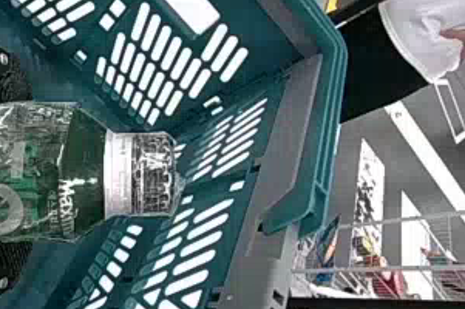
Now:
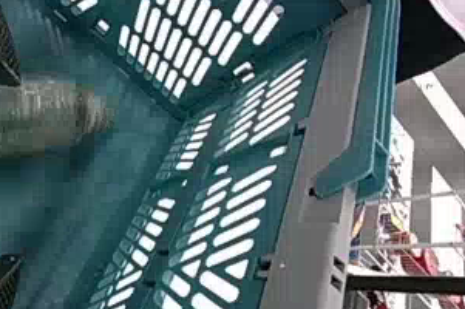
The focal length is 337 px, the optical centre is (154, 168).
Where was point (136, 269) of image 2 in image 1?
[102, 295]
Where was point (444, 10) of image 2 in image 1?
[404, 49]
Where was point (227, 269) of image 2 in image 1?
[183, 298]
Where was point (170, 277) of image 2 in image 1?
[132, 304]
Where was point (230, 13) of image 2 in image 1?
[200, 52]
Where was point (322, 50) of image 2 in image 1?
[280, 91]
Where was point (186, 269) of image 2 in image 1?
[147, 297]
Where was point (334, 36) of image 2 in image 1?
[291, 79]
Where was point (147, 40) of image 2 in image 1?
[123, 72]
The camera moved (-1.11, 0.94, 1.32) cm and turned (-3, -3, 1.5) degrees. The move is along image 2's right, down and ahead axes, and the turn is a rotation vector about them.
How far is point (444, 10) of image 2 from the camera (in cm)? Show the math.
In image 1: (404, 49)
Lens distortion: small
Corrected for the turn = (404, 49) rotated by (3, 3, -1.5) degrees = (435, 16)
Disparity in x = 435 - 444 = -9 px, too small to triangulate
Depth by eye ≈ 90.5 cm
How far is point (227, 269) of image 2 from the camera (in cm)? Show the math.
In image 1: (183, 298)
Lens distortion: small
Corrected for the turn = (183, 298) rotated by (3, 3, -1.5) degrees = (203, 278)
Disparity in x = 203 - 227 = -24 px
Pixels from centre = 203 - 154 = 49 px
Depth = (focal length * move right - pixels from centre * move ahead) / disparity = (337 * (-1.11) - 49 * 1.32) / (-24) = (-374.07 - 64.68) / (-24) = -438.75 / (-24) = 18.3 cm
